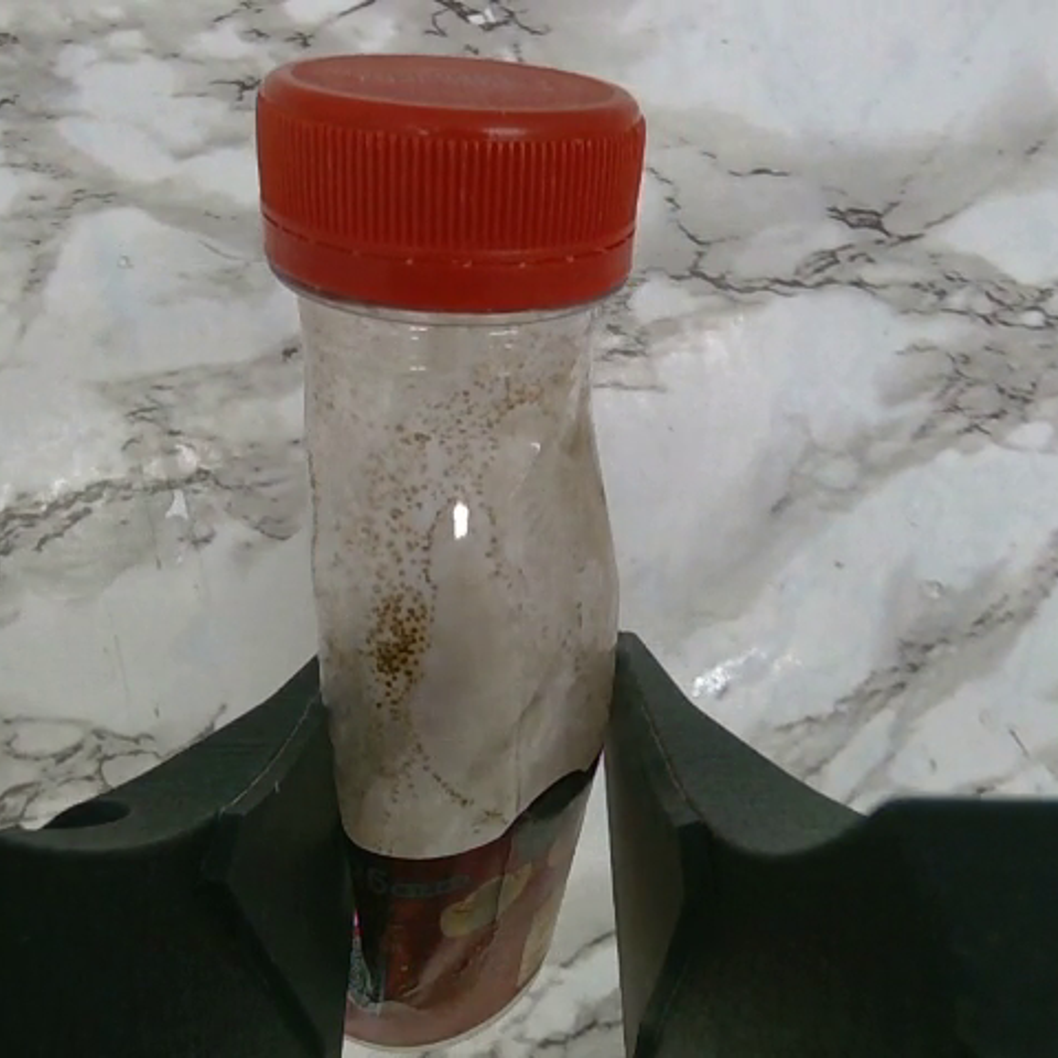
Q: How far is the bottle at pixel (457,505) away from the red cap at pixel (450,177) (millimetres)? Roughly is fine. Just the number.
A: 34
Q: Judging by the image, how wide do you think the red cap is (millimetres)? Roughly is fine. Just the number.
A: 38
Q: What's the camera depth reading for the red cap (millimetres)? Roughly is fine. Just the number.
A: 76
